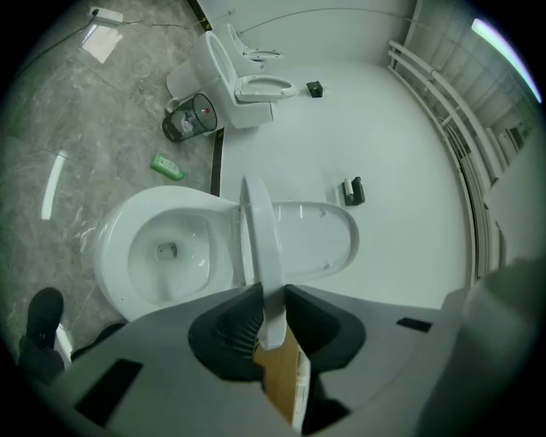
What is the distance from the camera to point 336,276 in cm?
76.1

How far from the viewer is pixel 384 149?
2.578 ft

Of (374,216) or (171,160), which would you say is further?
(374,216)

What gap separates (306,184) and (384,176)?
24.32 inches

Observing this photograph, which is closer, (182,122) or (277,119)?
(182,122)

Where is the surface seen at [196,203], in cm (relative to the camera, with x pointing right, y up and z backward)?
(-18.8, 4.4, -28.8)

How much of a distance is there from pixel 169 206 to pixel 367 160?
3.883ft

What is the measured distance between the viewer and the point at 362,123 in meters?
0.845

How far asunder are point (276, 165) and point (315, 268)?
2.497ft

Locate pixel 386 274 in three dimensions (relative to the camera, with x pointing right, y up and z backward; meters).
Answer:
(0.791, -0.371, -0.691)

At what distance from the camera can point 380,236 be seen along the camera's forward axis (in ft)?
2.403

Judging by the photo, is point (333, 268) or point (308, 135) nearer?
point (333, 268)

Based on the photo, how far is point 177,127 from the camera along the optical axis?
0.529 meters

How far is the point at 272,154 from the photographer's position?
0.951 m

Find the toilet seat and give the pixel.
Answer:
(258,240)

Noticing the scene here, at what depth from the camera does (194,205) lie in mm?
285

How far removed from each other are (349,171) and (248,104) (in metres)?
0.841

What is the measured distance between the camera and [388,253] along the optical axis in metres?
0.707
